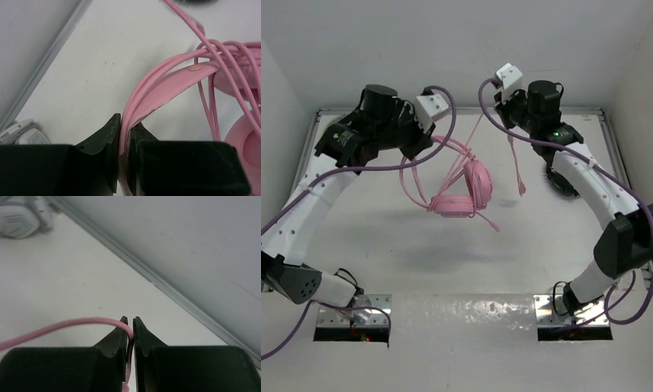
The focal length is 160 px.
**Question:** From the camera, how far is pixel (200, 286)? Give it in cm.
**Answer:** ~52.3 cm

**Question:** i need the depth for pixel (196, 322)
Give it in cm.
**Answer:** ~52.8 cm

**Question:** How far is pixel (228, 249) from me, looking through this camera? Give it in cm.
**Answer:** ~39.9 cm

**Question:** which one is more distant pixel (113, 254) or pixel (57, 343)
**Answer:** pixel (113, 254)

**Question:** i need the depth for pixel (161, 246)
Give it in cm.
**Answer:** ~51.5 cm

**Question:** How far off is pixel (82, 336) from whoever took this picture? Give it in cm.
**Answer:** ~41.9 cm

